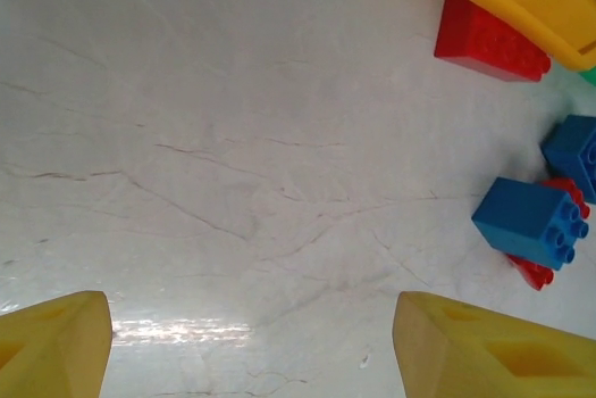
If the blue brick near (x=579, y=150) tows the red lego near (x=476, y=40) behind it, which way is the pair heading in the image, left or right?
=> right
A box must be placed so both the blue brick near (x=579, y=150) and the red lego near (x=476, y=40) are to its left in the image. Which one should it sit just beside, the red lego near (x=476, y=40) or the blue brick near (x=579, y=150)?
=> the blue brick
